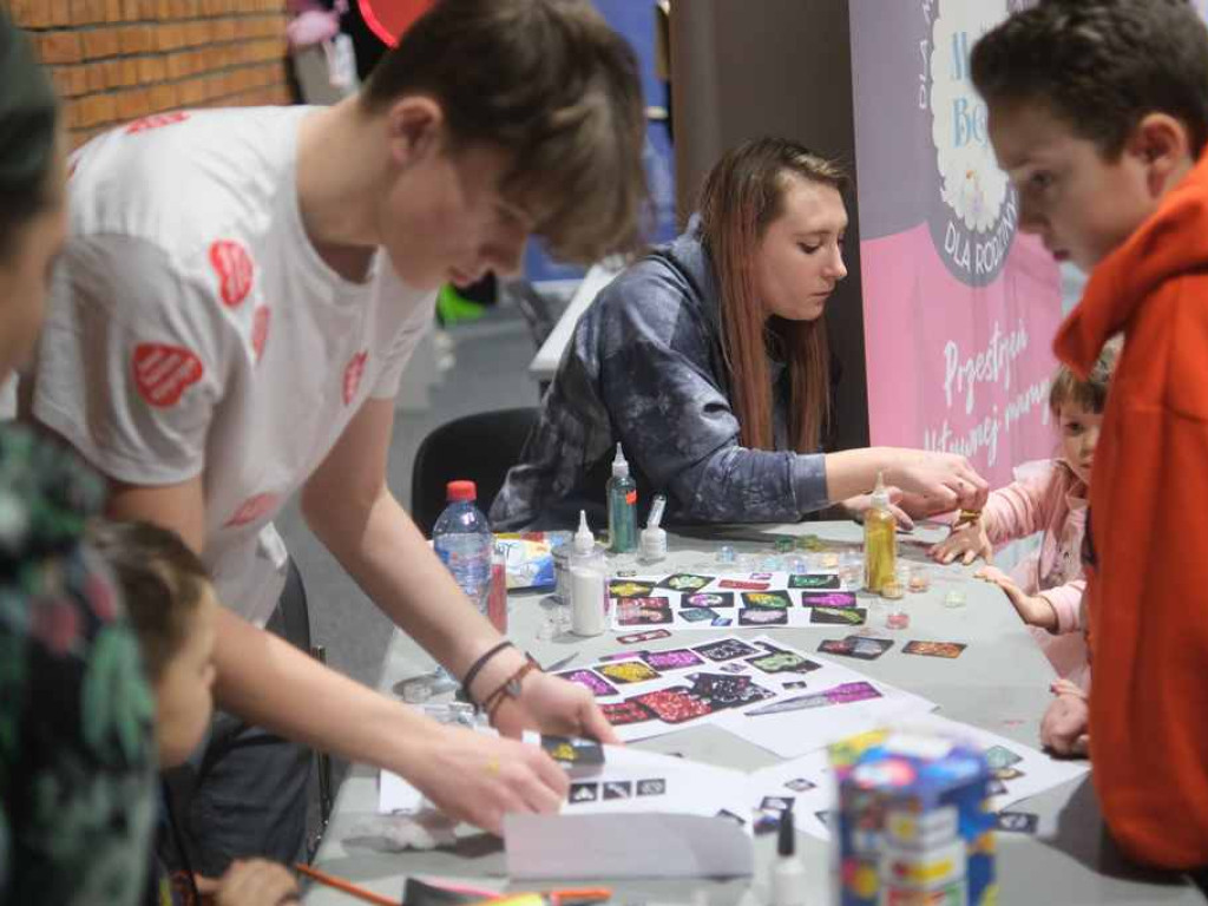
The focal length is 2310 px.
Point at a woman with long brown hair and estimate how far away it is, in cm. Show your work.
Location: (719, 369)
Edges: (563, 525), (846, 178)
Apparent size = √((846 − 563)² + (525 − 178)²) = 448 px
Physical size ≈ 54.6 cm
Distance = focal length × physical size / apparent size = 2310 × 54.6 / 448 = 281.5 cm
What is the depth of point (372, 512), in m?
2.160
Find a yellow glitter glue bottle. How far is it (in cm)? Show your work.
Location: (879, 540)
Edges: (878, 593), (879, 472)
Apparent size = √((879 − 878)² + (593 − 472)²) = 121 px
Physical size ≈ 13.1 cm
Distance = focal length × physical size / apparent size = 2310 × 13.1 / 121 = 250.1 cm
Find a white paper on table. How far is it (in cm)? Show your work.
Location: (954, 730)
Edges: (752, 788), (1085, 763)
Apparent size = √((1085 − 752)² + (788 − 763)²) = 334 px
Physical size ≈ 29.6 cm
Distance = focal length × physical size / apparent size = 2310 × 29.6 / 334 = 204.7 cm
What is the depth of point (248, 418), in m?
1.868
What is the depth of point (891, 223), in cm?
296.4
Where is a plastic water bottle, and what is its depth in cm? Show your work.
Location: (463, 553)
Edges: (453, 687), (467, 481)
Apparent size = √((467 − 453)² + (687 − 481)²) = 206 px
Physical size ≈ 21.6 cm
Distance = focal length × physical size / apparent size = 2310 × 21.6 / 206 = 242.2 cm
